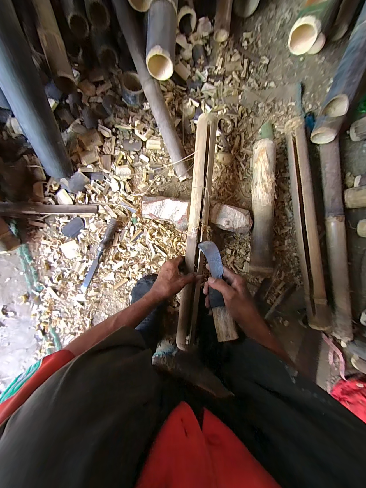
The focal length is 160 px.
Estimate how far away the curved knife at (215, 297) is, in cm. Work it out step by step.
Edge pixels: (206, 240), (229, 341)
True size across the view ≈ 23.9 cm
Apparent size = √((229 - 206)² + (341 - 240)²) = 104 px
Distance from the camera = focal length × true size / apparent size = 160 × 23.9 / 104 = 36.8 cm
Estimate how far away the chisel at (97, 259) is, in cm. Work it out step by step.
Edge pixels: (115, 218), (83, 294)
True size across the view ≈ 25.6 cm
Apparent size = √((115 - 83)² + (294 - 218)²) = 82 px
Distance from the camera = focal length × true size / apparent size = 160 × 25.6 / 82 = 50.0 cm
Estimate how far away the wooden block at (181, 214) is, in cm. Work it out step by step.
Edge pixels: (141, 210), (252, 222)
True size across the view ≈ 34.6 cm
Apparent size = √((252 - 141)² + (222 - 210)²) = 112 px
Distance from the camera = focal length × true size / apparent size = 160 × 34.6 / 112 = 49.4 cm
